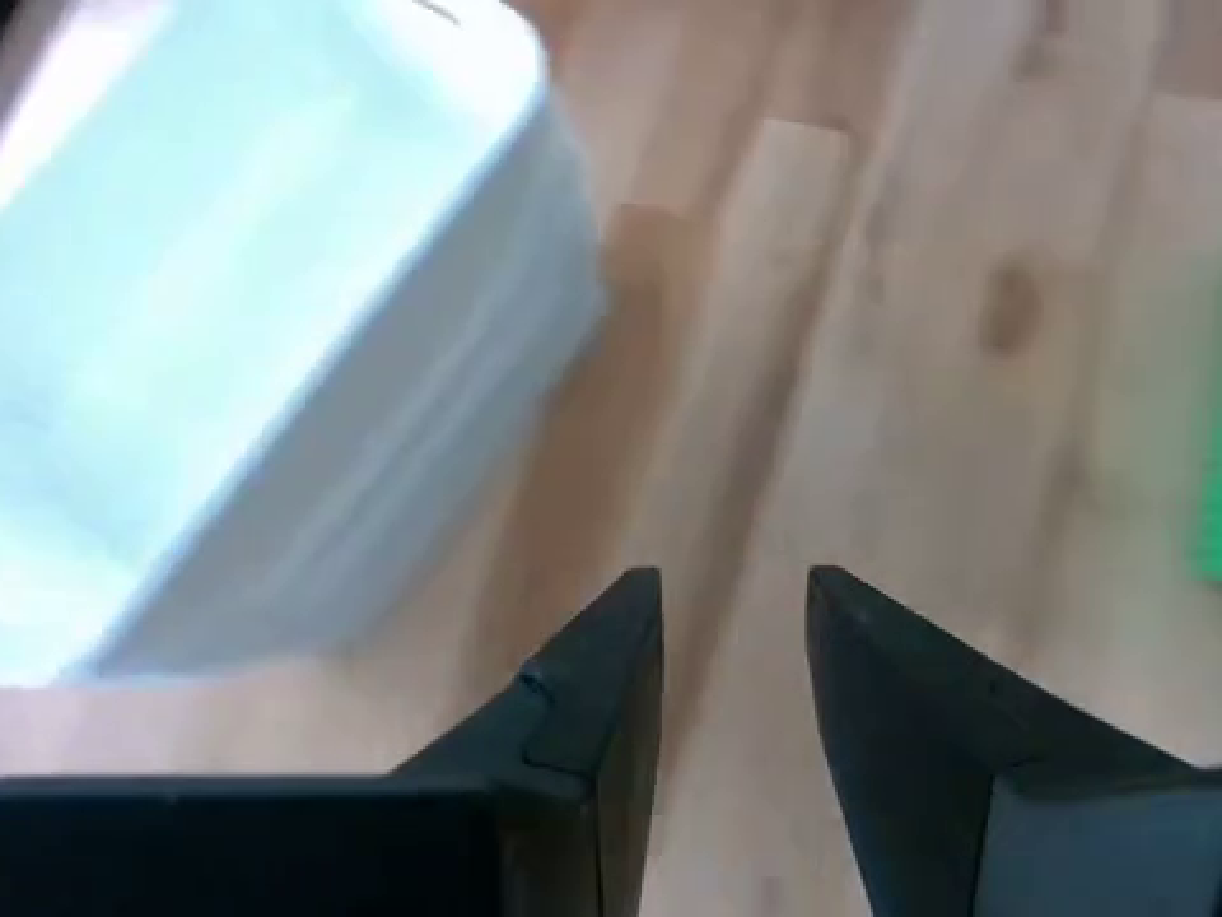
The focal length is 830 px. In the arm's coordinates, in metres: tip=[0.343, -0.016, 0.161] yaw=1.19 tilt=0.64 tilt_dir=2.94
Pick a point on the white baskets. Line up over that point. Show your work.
White baskets: pixel (179, 332)
Going straight down, the gripper lands at: (771, 665)
Error right in the image ≈ -0.204 m
Error up in the image ≈ 0.115 m
Image right, in the arm's axes = (cos(yaw), sin(yaw)) = (cos(1.19), sin(1.19)) = (0.372, 0.928)
Image up, in the arm's axes = (-sin(yaw), cos(yaw)) = (-0.928, 0.372)
Move = error right × image right + error up × image up = -0.204 × (0.372, 0.928) + 0.115 × (-0.928, 0.372) = (-0.183, -0.147) m
Goal = tip + move = (0.343, -0.016) + (-0.183, -0.147) = (0.160, -0.163) m
Distance to move = √((-0.183)² + (-0.147)²) = 0.235 m
Lined up already (within 0.02 m)? 0.235 ≥ 0.02, so no
